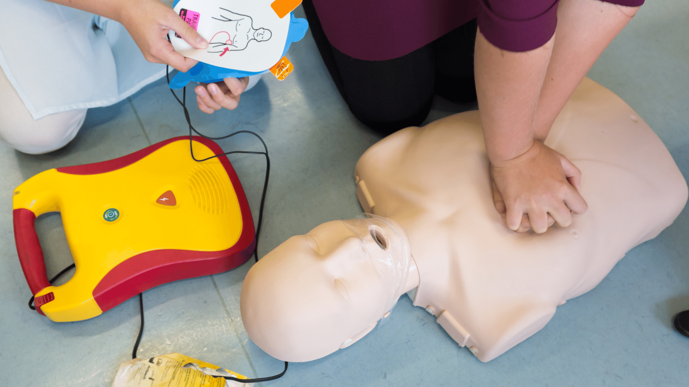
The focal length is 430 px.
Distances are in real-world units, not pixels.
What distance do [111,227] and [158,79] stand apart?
520 millimetres

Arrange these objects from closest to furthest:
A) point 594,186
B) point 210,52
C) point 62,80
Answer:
point 210,52, point 594,186, point 62,80

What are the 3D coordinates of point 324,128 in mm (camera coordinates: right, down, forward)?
(-55, -180, 1174)

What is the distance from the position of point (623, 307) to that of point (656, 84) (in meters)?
0.67

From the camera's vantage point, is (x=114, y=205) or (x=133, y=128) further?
(x=133, y=128)

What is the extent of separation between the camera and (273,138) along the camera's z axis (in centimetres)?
117

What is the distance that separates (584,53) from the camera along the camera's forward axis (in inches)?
28.5

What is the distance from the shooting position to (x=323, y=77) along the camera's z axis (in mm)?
1251

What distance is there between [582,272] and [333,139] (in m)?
0.66

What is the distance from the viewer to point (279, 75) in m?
0.71

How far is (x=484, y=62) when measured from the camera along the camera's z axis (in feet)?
2.02

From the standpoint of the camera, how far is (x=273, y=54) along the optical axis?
2.26 feet

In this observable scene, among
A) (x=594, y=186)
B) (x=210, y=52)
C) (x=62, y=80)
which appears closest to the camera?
(x=210, y=52)

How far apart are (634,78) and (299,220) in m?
1.02

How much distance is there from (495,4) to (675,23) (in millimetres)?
1133

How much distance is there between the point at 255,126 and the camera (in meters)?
1.18

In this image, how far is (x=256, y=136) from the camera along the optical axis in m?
1.17

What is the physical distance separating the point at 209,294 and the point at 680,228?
43.5 inches

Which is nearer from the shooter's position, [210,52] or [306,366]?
[210,52]

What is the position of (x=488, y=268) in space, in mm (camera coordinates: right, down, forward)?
(263, 137, 781)

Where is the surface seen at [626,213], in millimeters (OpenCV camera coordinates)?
(540, 37, 819)

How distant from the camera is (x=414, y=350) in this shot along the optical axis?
913 millimetres

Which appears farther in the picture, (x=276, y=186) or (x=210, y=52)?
(x=276, y=186)
